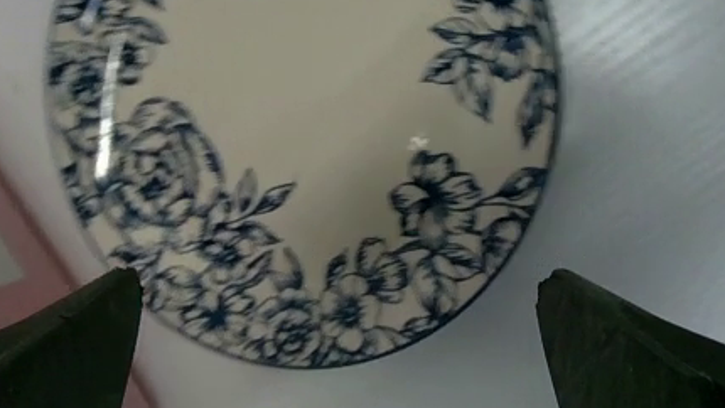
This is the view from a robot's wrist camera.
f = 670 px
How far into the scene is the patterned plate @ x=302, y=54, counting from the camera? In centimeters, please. approx. 27.0 centimetres
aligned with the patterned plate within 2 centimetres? no
